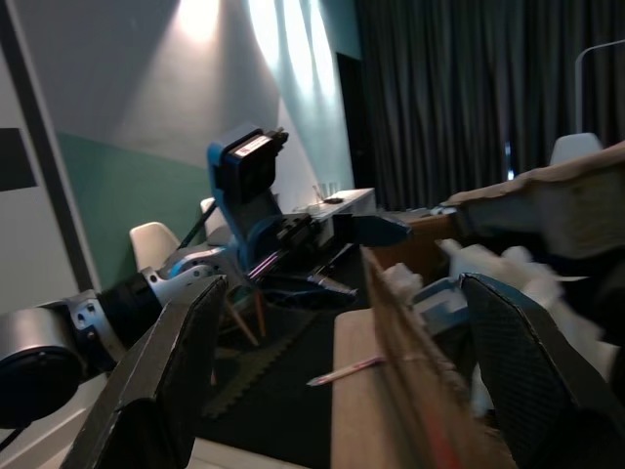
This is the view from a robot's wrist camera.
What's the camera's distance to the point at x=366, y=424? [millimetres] about 422 millimetres
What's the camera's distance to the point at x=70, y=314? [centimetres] about 29.3 centimetres
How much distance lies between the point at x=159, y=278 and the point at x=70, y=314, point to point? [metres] about 0.067 metres
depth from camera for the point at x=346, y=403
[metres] about 0.462 metres
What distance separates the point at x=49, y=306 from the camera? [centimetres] about 29.7 centimetres
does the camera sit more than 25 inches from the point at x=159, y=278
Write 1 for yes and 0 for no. 0
